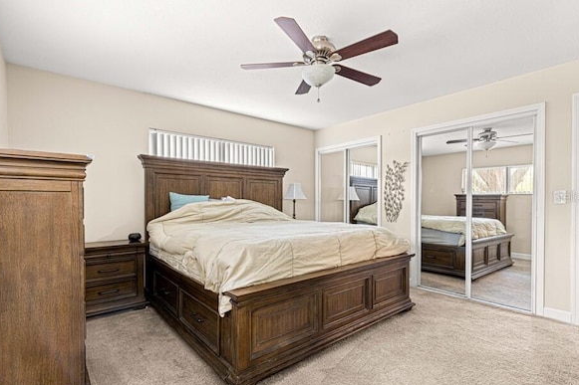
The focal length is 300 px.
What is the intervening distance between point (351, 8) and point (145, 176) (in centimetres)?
308

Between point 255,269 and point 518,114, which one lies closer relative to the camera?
point 255,269

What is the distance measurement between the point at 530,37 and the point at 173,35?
3.04m

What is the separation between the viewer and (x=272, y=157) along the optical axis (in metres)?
5.38

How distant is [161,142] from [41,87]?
1351 mm

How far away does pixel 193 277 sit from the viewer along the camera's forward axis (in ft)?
8.00

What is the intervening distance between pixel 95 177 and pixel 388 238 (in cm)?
347

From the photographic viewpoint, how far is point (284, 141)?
5578mm

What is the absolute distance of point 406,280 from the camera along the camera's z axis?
3.24m

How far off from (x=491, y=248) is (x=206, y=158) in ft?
13.7

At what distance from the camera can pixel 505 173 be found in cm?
353

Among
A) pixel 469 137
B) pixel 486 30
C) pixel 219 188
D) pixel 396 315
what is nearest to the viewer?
pixel 486 30

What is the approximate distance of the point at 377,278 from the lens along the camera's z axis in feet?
9.56

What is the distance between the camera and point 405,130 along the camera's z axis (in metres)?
4.48

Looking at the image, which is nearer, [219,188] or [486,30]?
[486,30]

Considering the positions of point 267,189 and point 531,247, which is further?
point 267,189

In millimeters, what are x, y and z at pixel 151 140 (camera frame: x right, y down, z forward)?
(-1855, -697, 4066)

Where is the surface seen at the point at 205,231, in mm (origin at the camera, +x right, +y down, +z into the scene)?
(-799, 373, 2859)

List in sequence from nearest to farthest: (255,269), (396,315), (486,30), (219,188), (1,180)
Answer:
1. (1,180)
2. (255,269)
3. (486,30)
4. (396,315)
5. (219,188)

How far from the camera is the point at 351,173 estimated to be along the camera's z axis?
5407mm

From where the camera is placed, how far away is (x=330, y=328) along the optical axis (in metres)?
2.46

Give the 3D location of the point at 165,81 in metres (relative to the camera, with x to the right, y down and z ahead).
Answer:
(-1.46, -1.32, 3.58)

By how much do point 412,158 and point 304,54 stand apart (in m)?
2.68
